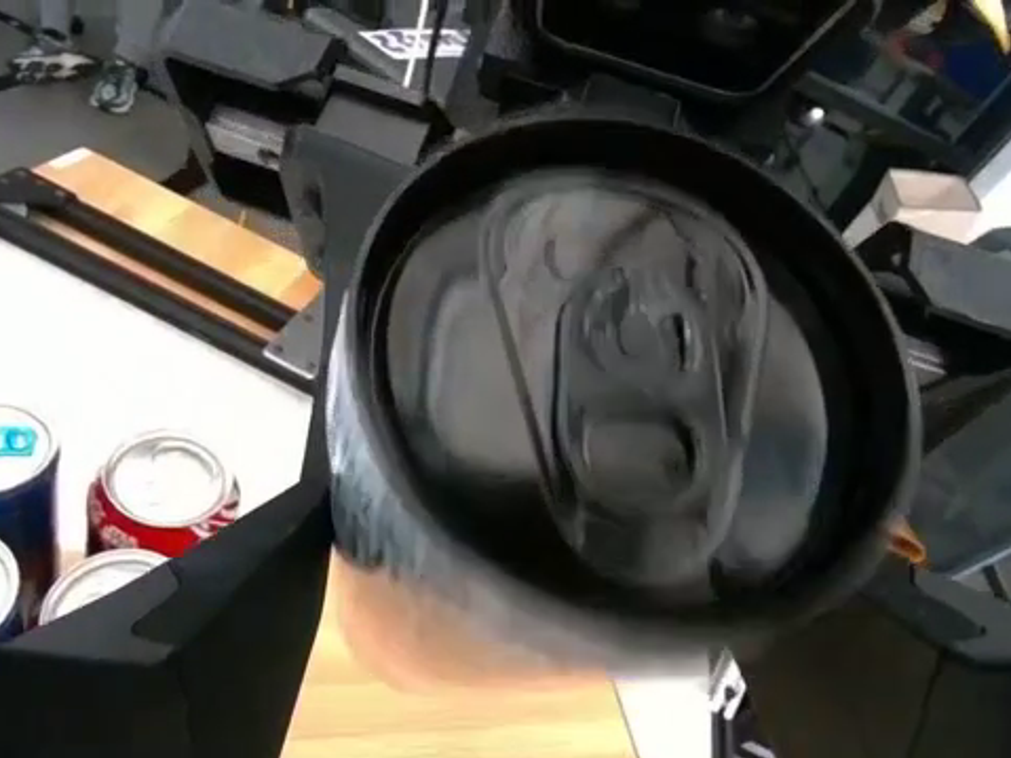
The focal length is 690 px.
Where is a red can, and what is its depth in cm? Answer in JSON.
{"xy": [163, 505], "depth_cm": 28.8}
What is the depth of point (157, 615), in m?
0.063
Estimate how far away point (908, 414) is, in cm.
7.2
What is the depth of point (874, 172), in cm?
298.6
